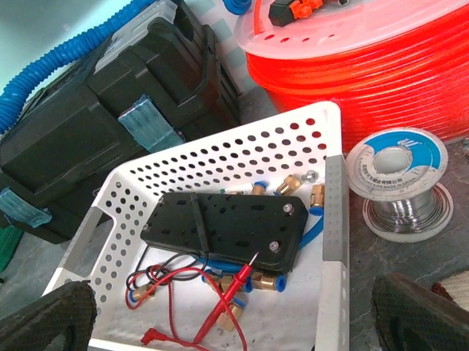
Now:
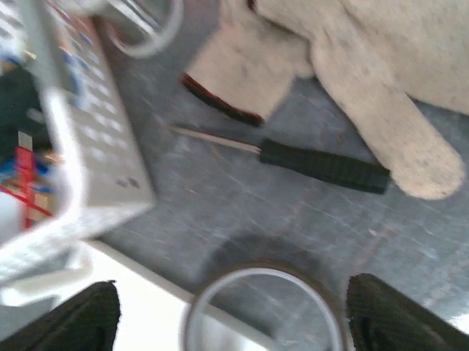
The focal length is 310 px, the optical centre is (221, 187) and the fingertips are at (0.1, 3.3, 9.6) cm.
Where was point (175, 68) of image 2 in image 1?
[421, 268]
